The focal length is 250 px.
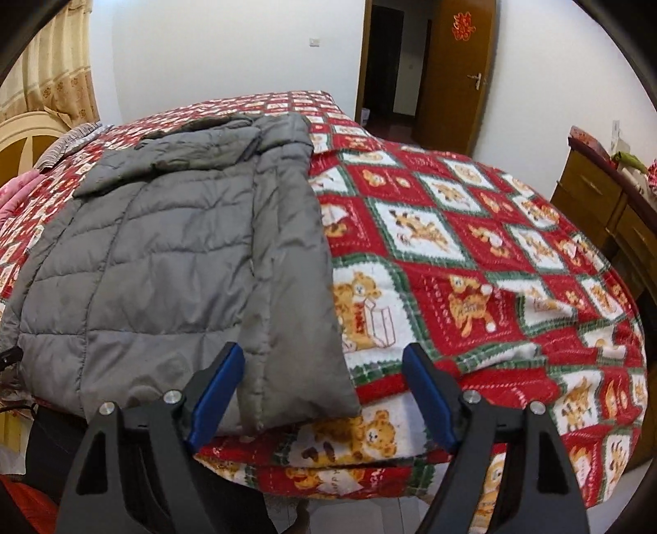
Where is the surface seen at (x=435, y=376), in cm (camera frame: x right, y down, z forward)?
(4.3, 3.5, 8.3)

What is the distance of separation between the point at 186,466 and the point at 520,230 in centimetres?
38.0

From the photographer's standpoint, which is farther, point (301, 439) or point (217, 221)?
point (217, 221)

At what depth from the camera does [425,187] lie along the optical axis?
0.956 ft

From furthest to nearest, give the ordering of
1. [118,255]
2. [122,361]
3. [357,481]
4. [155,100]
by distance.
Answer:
[155,100] > [118,255] > [122,361] > [357,481]

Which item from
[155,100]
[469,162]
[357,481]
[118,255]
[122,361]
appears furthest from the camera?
[155,100]

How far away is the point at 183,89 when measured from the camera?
149.6 cm

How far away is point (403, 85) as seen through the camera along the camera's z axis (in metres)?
2.914

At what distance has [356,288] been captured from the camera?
0.160 meters

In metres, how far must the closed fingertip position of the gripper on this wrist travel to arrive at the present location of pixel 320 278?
0.039

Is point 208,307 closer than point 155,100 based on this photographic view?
Yes

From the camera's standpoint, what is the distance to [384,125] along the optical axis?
2.978m

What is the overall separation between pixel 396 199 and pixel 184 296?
0.229 m

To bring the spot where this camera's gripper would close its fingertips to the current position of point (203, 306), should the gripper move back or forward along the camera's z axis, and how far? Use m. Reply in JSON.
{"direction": "forward", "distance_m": 0.043}

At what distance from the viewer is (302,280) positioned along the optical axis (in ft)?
0.441

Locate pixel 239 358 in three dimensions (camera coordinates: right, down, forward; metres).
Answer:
(-0.036, 0.035, 0.107)

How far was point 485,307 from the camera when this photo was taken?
157mm

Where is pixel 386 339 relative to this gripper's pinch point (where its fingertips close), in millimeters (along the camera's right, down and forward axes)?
(35, -5, 5)

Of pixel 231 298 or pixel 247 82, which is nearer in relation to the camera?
pixel 231 298

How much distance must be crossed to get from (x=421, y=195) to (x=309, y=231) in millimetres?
182

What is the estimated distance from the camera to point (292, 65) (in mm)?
1580

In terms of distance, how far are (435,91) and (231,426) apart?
9.516 ft

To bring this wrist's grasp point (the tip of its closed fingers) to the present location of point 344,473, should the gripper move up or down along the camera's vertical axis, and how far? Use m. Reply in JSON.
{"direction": "down", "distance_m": 0.061}

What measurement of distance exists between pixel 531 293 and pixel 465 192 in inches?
7.28

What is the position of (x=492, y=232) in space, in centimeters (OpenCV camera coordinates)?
(19.9, -5.6, 24.0)

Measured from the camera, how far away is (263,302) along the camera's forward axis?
0.445 feet

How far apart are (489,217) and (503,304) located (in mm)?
164
